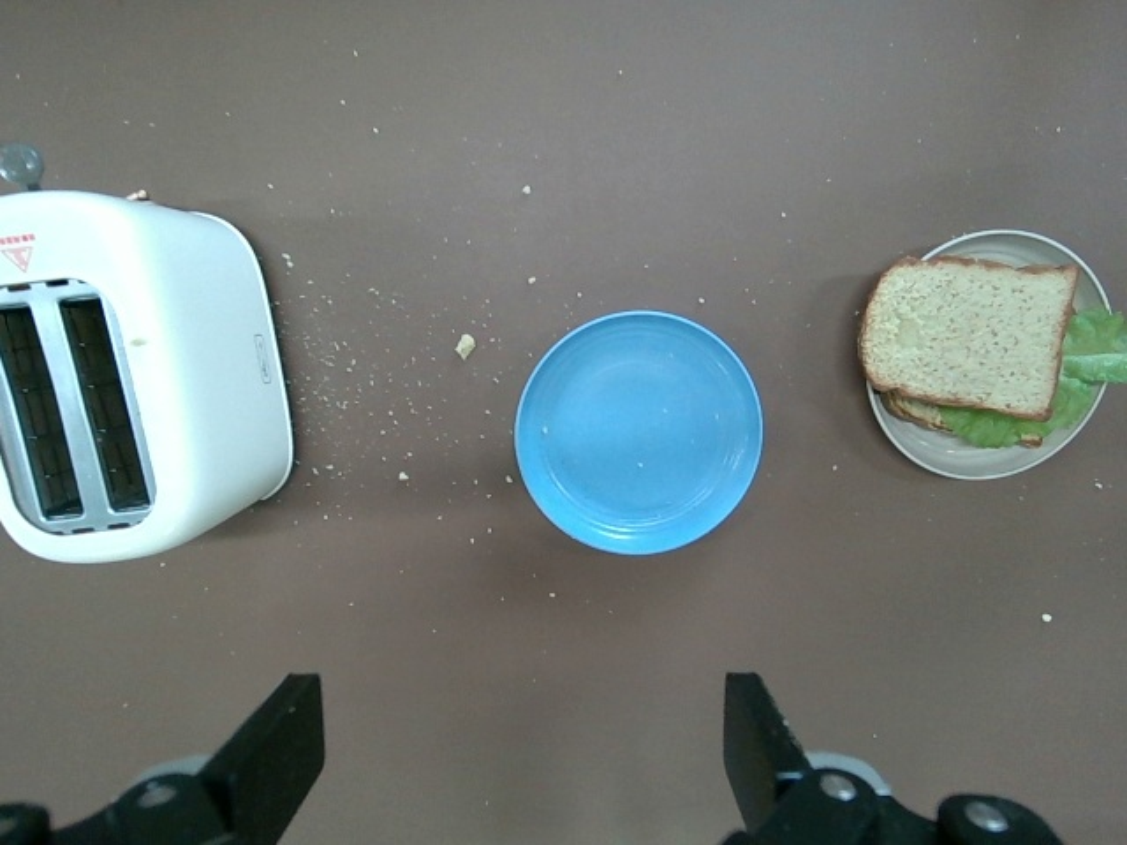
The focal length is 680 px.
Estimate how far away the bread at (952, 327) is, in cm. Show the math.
Actual size ~ 14.2 cm
Edge pixels: (866, 314), (1061, 344)
Size in the image = sqrt((1061 - 866)**2 + (344 - 314)**2) = 197 px
Distance from the camera = focal length * actual size / size in the image = 680 * 14.2 / 197 = 49.0 cm
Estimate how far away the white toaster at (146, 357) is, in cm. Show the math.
Actual size ~ 21.7 cm
Edge pixels: (146, 201), (146, 555)
Size in the image = 555 - 201 = 354 px
Distance from the camera = focal length * actual size / size in the image = 680 * 21.7 / 354 = 41.7 cm
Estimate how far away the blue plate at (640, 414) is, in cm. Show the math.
Actual size ~ 19.7 cm
Edge pixels: (515, 433), (761, 433)
Size in the image = 761 - 515 = 246 px
Distance from the camera = focal length * actual size / size in the image = 680 * 19.7 / 246 = 54.5 cm
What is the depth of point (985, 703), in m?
0.61
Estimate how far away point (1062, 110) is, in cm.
52.4
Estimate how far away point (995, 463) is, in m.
0.56
